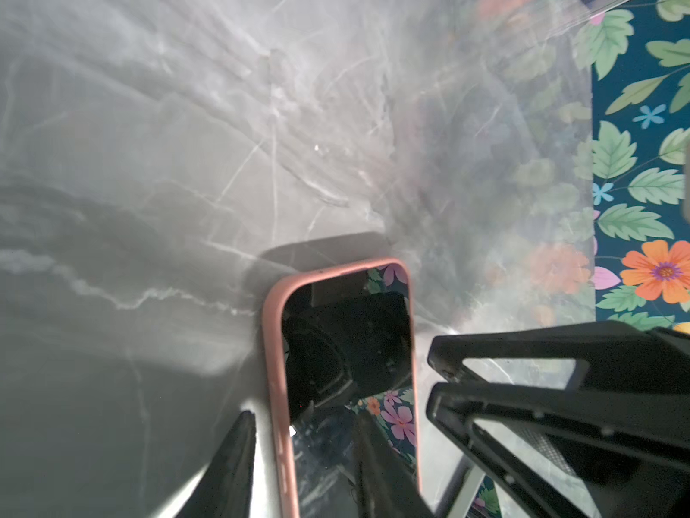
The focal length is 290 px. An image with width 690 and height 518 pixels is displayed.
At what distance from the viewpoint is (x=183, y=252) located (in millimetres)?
81

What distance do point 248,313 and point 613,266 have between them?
623mm

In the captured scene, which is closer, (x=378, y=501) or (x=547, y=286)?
(x=378, y=501)

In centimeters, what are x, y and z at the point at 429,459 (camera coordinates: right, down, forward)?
(4.9, 11.1, 17.8)

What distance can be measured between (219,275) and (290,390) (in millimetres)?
45

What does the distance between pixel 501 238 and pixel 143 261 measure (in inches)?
9.71

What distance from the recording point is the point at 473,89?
20.9 cm

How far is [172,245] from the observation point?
0.079 metres

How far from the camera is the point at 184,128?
81mm

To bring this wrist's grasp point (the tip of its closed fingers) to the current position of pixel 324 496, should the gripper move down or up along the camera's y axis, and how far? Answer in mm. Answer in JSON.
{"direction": "down", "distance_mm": 35}

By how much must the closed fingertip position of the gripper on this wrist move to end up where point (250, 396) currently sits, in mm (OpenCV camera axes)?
(-20, -7, 5)

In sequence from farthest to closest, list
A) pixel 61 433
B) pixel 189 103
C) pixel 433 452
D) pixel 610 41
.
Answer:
pixel 610 41 → pixel 433 452 → pixel 189 103 → pixel 61 433

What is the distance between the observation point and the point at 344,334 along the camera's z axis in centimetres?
11.2

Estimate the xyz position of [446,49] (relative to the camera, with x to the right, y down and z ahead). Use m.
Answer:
(0.059, -0.116, 0.183)

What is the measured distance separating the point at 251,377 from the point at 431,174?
0.139m

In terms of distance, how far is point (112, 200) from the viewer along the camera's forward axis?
0.069 metres

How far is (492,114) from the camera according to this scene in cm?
23.0

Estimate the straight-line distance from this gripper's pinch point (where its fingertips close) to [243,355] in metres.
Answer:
0.030

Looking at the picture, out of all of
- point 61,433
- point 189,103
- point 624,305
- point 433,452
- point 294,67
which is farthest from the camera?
point 624,305

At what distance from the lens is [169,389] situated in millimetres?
79

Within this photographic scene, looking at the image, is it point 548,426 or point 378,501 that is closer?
point 378,501

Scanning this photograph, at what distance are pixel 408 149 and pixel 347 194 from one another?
0.052 metres

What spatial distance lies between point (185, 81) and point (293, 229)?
0.055 meters

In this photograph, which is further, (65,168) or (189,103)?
(189,103)

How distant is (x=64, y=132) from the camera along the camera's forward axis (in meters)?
0.062

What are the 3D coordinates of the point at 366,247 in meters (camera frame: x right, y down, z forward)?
(0.009, -0.005, 0.137)

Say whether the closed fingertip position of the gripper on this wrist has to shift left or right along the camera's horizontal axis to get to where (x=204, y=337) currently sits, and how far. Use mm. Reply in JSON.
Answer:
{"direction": "left", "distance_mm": 31}
